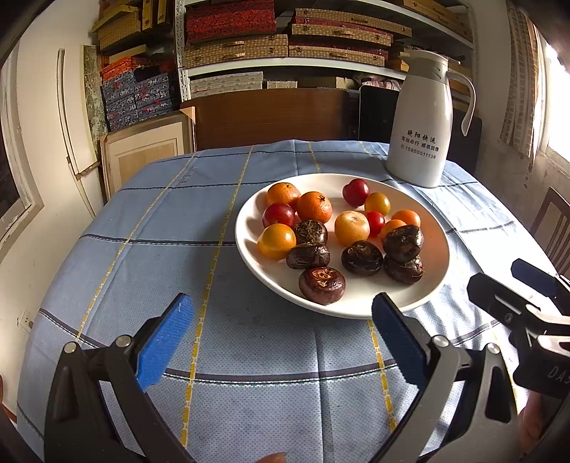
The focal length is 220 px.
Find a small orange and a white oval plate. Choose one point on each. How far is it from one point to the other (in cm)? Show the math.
Small orange: pixel (313, 204), depth ≈ 25.1 cm
White oval plate: pixel (256, 204), depth ≈ 28.3 cm
Difference in the image plane ≈ 7.0 cm
Depth difference = 28.3 − 25.1 = 3.2 cm
Straight-line distance = √(difference in the image plane² + depth difference²) = √(7.0² + 3.2²) = 7.7 cm
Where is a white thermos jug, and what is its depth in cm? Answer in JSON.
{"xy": [420, 137], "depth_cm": 33.7}
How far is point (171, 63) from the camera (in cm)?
87.4
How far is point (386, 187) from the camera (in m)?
0.31
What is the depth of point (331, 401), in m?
0.13
